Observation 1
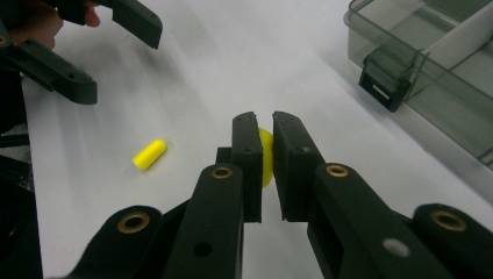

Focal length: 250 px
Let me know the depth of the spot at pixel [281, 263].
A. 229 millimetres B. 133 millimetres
B
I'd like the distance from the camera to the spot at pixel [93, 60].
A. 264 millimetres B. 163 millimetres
A
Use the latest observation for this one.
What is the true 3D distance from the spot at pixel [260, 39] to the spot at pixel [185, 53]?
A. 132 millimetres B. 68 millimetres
B
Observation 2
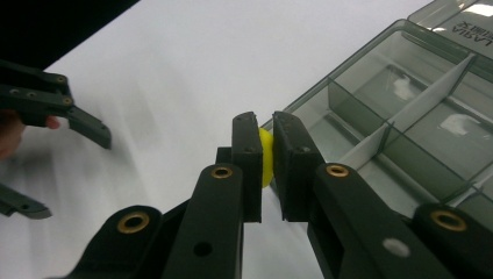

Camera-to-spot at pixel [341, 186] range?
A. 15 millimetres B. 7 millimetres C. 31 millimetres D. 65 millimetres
D
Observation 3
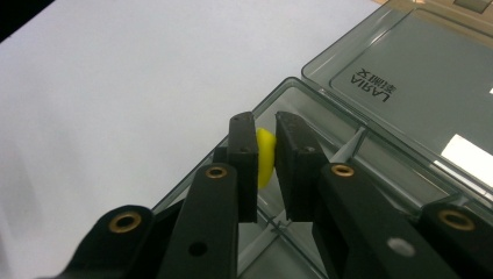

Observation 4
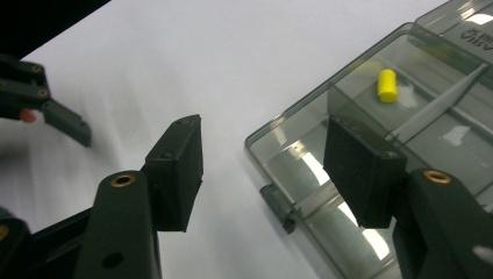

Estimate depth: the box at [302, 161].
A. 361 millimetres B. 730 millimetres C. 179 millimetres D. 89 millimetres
C
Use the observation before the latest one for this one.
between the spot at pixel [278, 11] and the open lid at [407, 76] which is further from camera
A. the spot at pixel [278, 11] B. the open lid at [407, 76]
A
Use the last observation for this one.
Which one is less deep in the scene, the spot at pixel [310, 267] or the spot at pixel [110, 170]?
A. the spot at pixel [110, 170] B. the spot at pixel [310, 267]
B
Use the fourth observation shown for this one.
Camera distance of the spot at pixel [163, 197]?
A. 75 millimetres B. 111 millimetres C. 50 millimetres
A
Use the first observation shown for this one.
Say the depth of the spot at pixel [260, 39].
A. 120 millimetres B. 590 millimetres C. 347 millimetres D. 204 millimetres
D
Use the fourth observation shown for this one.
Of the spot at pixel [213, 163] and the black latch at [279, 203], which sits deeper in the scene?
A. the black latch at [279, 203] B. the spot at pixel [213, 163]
B
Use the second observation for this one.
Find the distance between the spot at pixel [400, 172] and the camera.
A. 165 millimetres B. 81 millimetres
A
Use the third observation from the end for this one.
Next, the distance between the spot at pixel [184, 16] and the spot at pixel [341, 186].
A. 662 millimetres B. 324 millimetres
B
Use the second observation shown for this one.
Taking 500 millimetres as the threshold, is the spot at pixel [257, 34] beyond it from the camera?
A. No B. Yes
A
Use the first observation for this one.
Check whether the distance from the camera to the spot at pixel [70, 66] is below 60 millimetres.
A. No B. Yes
A
